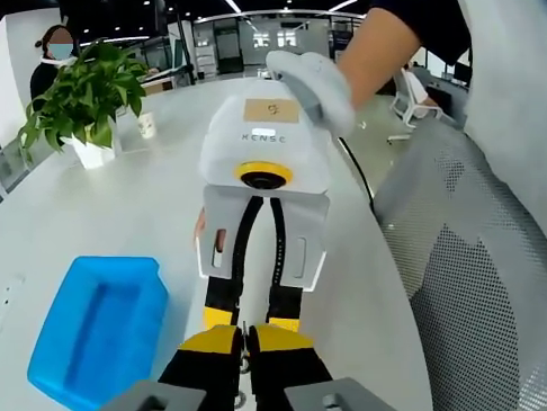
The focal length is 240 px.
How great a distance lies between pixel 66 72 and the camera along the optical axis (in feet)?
1.194

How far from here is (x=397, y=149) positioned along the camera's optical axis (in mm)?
2270

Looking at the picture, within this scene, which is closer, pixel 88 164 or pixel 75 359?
pixel 75 359

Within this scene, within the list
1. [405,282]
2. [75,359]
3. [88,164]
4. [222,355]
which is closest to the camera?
[222,355]

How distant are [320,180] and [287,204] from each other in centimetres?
3.9

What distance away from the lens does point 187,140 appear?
58.6cm

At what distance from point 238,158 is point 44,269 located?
15.79 inches

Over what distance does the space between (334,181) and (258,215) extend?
0.148 metres

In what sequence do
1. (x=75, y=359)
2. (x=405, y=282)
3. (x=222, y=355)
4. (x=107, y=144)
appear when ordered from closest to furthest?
(x=222, y=355)
(x=75, y=359)
(x=405, y=282)
(x=107, y=144)

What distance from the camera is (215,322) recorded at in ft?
0.475

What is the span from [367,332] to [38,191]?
87.4 centimetres

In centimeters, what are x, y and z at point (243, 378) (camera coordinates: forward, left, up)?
(16.2, 2.1, -14.7)

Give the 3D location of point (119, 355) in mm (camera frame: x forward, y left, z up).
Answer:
(165, 149, -150)

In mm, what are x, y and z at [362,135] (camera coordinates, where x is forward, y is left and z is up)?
(2559, -1056, 812)

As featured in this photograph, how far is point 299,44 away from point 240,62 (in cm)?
154.5

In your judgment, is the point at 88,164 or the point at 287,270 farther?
the point at 88,164

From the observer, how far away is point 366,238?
289 mm

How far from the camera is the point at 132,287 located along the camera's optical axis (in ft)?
0.750

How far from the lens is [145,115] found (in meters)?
0.596

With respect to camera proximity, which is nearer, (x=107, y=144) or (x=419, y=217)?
(x=419, y=217)

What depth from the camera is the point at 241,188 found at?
161mm

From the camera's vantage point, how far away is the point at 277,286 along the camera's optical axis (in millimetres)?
149

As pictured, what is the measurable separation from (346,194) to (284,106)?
0.928 feet
